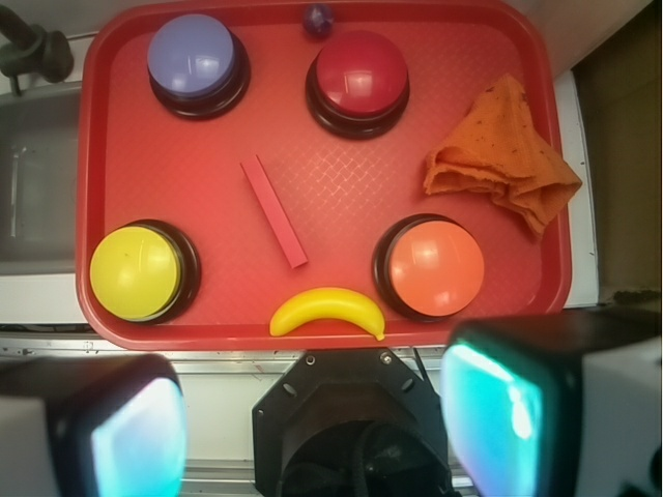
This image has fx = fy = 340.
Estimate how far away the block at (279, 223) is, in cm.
29.1
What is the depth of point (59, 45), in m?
0.306
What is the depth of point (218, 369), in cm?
31.9
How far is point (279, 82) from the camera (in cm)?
31.6
